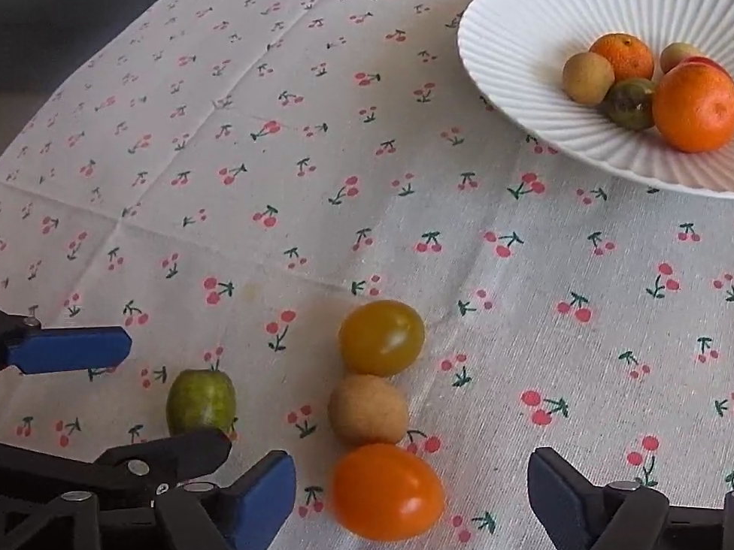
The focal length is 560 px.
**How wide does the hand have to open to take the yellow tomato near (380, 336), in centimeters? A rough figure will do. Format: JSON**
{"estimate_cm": 3}

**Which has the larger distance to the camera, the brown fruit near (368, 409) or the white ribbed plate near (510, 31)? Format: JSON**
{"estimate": "white ribbed plate"}

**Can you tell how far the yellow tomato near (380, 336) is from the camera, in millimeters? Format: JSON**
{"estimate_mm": 201}

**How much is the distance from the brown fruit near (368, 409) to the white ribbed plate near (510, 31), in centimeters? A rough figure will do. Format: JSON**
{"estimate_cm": 22}

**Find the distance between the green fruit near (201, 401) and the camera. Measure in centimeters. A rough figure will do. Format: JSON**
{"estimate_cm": 20}

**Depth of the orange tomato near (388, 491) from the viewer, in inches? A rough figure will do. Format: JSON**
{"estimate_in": 7}

